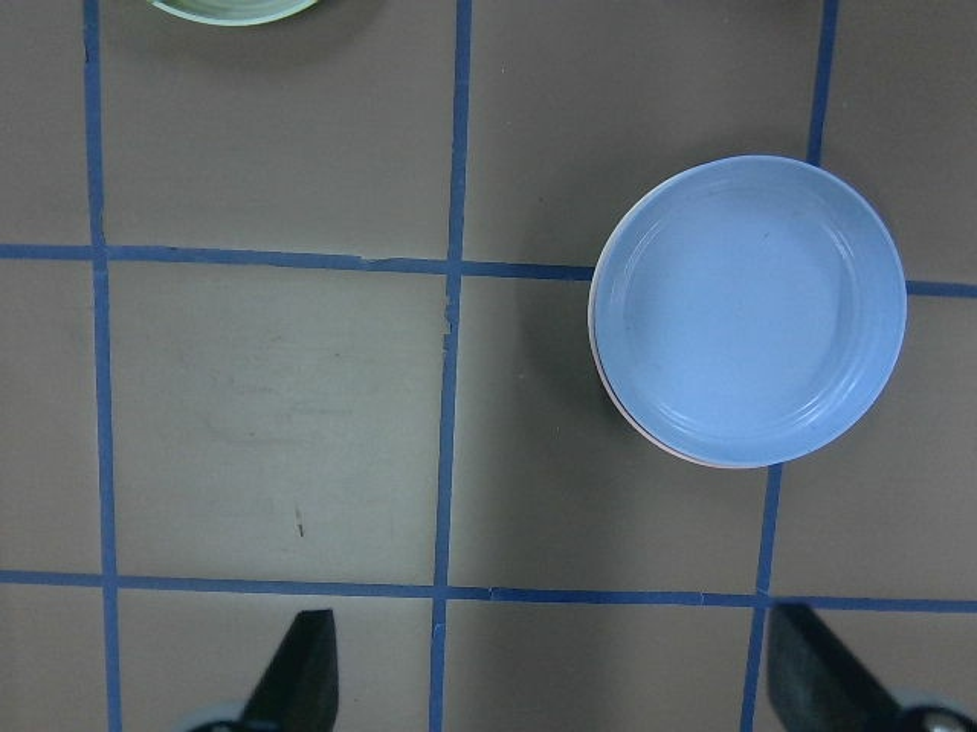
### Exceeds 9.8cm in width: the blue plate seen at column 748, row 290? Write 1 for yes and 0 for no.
1

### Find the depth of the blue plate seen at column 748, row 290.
Measured from the camera, the blue plate seen at column 748, row 290 is 50.3cm away.

